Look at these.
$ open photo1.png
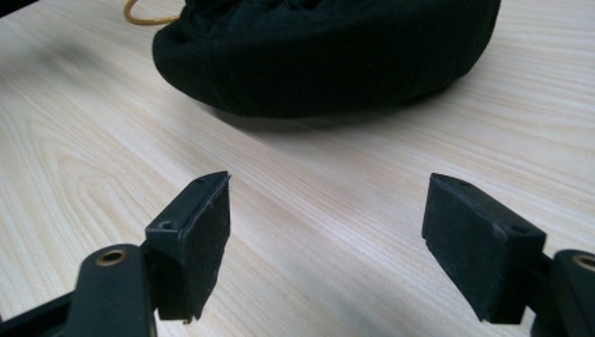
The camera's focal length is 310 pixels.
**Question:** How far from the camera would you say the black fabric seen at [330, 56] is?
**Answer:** About 146 millimeters.

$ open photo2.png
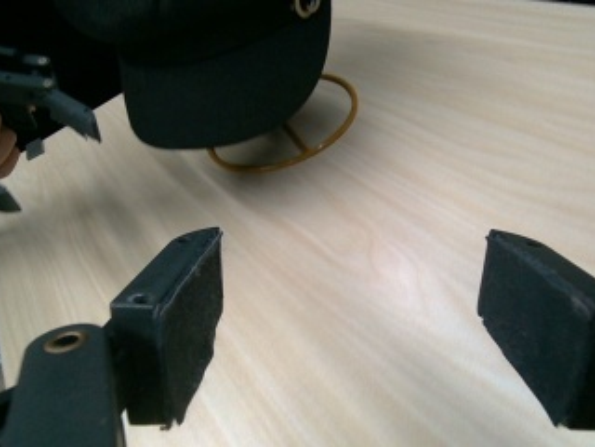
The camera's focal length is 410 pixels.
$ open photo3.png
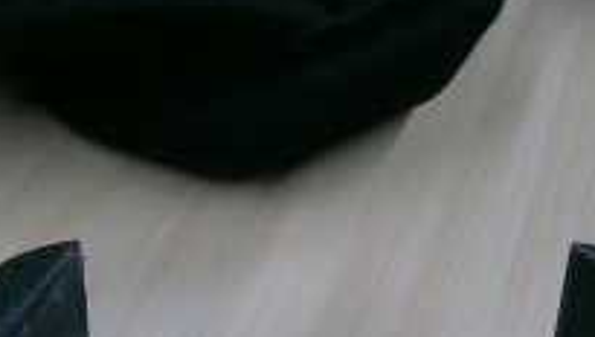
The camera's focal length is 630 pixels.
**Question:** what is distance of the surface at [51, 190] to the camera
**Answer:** About 242 millimeters.

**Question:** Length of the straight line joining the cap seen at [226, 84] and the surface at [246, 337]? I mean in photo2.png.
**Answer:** About 163 millimeters.

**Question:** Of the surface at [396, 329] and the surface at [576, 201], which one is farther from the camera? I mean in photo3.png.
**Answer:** The surface at [576, 201].

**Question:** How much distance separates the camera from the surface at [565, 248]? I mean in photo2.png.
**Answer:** About 233 millimeters.

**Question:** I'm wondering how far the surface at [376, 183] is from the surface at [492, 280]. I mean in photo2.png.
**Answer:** About 224 millimeters.

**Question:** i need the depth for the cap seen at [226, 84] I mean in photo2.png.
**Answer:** About 262 millimeters.

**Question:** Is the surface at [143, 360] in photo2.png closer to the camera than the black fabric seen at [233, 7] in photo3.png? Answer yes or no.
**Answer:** Yes.

